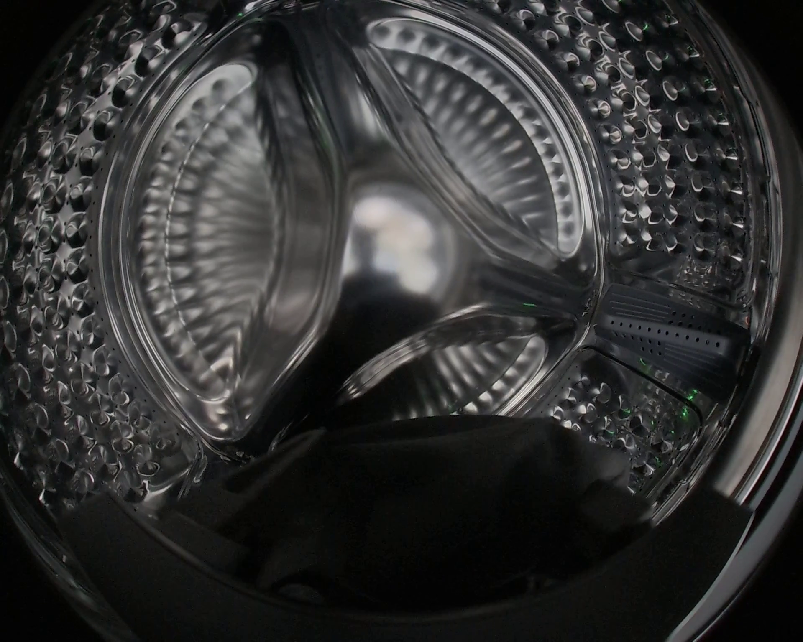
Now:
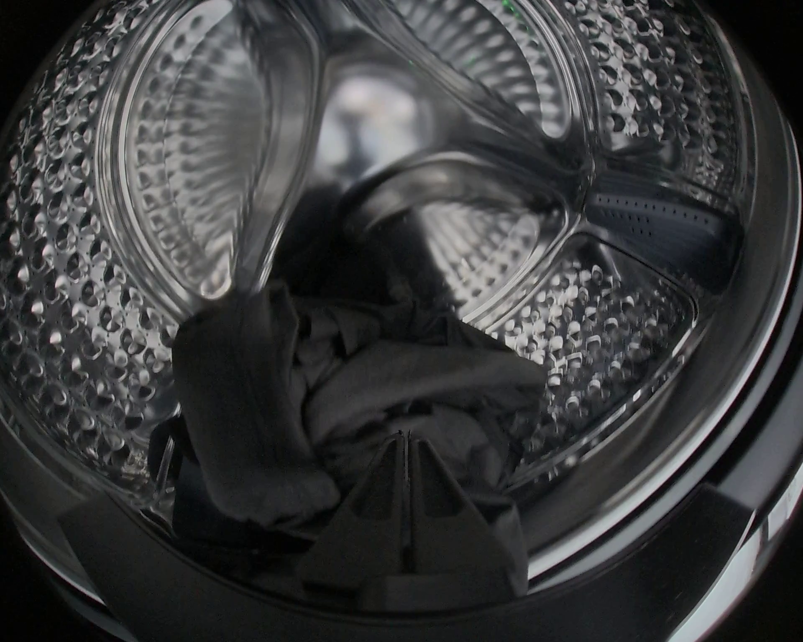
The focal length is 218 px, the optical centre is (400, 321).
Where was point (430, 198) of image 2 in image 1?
[448, 331]
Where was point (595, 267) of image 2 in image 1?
[603, 384]
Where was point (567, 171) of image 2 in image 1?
[576, 288]
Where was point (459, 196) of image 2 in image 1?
[476, 327]
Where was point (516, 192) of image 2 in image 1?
[530, 316]
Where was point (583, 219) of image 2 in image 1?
[591, 333]
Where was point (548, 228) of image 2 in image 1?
[556, 343]
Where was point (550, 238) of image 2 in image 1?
[557, 352]
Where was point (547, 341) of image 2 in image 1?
hidden
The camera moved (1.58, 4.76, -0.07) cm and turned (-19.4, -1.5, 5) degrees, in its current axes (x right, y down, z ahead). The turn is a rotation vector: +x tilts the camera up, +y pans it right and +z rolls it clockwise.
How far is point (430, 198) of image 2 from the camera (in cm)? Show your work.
In image 1: (448, 331)
Lens distortion: too large to triangulate
Depth ~ 16.1 cm
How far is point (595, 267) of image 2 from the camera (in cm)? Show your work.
In image 1: (603, 384)
Lens distortion: too large to triangulate
Depth ~ 19.5 cm
